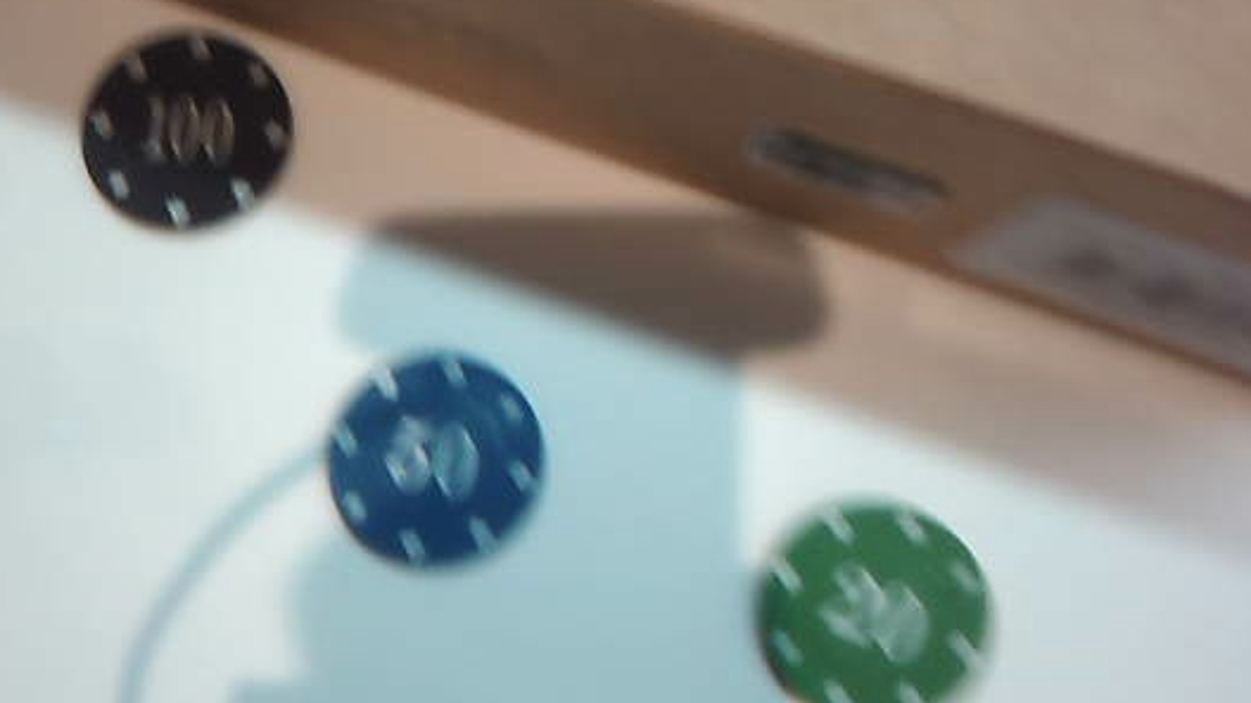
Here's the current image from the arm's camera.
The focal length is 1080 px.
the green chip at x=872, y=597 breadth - 3.9 centimeters.
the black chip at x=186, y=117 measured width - 3.9 centimeters.
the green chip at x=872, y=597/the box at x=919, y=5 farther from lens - The green chip.
